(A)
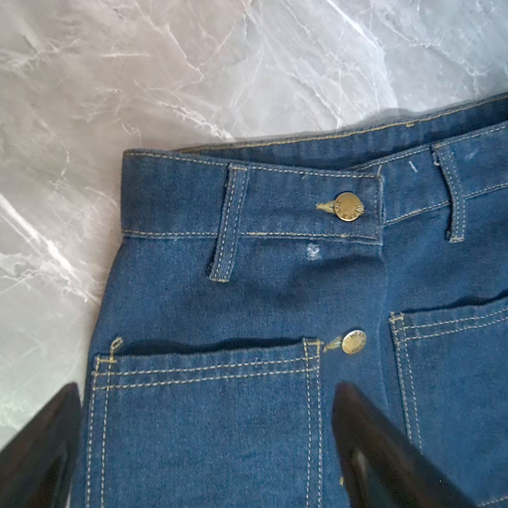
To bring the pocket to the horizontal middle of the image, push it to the left.
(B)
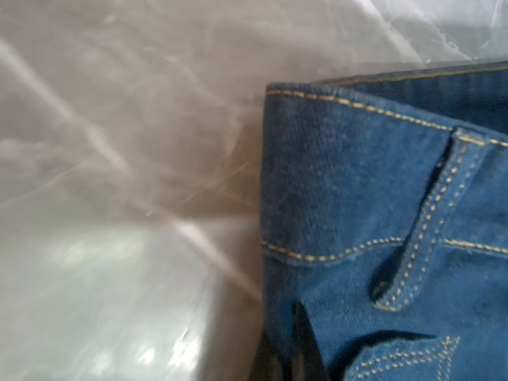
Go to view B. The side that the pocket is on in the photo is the right.
